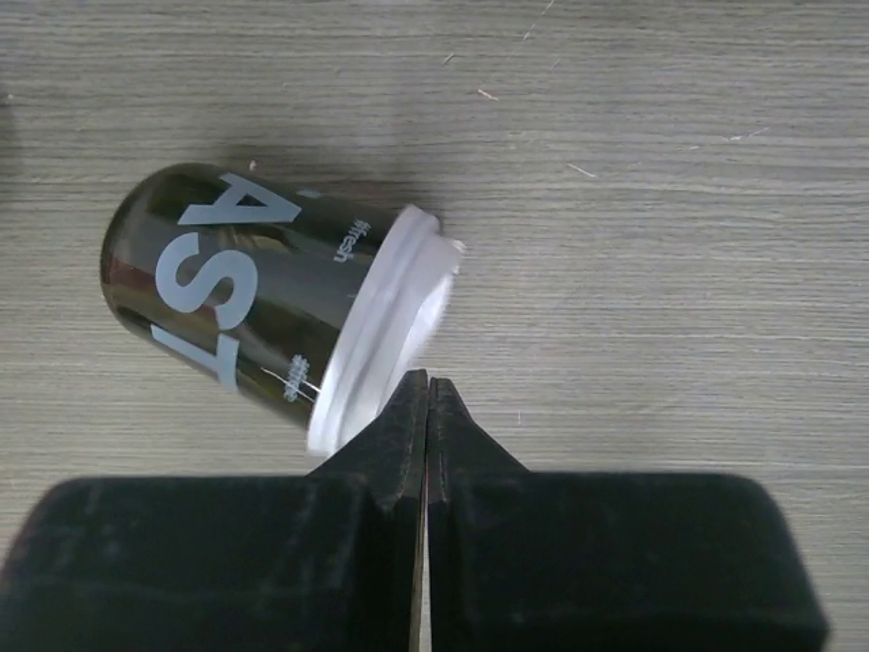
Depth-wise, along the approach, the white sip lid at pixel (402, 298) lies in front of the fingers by 2 centimetres.
